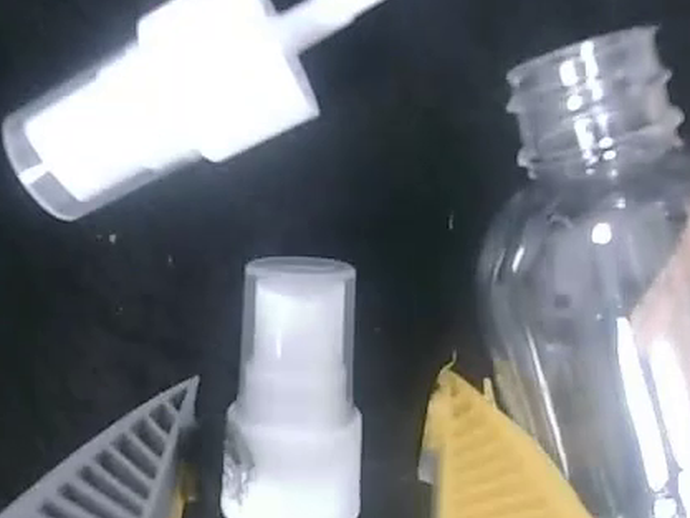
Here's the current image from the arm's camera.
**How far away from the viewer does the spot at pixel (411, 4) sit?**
About 13 cm from the camera.

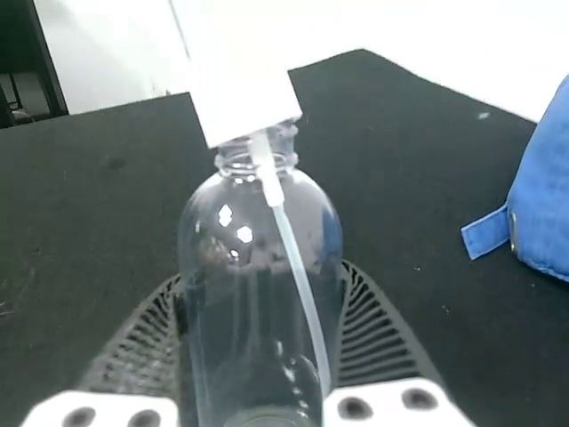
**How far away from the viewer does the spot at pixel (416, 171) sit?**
About 25 cm from the camera.

